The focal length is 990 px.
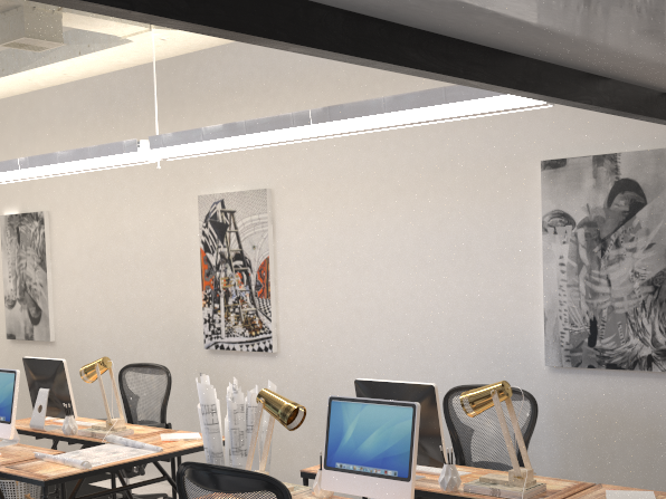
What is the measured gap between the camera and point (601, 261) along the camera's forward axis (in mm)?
5519

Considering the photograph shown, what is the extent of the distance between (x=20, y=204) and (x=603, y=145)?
227 inches

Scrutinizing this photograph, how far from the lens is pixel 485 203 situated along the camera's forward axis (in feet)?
19.8

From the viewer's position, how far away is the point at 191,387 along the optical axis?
777 cm

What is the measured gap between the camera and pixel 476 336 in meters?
6.09

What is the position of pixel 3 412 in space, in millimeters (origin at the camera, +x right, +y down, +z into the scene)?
(-1996, 988, 5906)

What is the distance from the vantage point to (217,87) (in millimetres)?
7514

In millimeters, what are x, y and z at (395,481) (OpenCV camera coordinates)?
(258, 965, 4067)

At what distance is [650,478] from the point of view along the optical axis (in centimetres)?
539

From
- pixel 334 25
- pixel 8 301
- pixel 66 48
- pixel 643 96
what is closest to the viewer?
pixel 334 25

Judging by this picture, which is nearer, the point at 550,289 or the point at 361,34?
the point at 361,34

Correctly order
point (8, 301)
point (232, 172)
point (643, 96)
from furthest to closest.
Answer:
1. point (8, 301)
2. point (232, 172)
3. point (643, 96)

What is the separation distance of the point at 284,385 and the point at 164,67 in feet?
8.92

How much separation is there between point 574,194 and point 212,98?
309 cm

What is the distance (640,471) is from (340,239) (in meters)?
2.49

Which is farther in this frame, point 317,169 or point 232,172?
point 232,172

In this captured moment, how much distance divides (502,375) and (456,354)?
0.34 metres

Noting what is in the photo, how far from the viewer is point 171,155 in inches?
215

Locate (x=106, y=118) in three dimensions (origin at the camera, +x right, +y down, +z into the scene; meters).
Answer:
(-1.90, -1.10, 8.38)

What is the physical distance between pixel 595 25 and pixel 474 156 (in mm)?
3995

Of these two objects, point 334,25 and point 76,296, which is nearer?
point 334,25

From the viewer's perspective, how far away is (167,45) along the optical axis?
19.3ft

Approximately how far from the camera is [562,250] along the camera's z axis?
18.6 ft
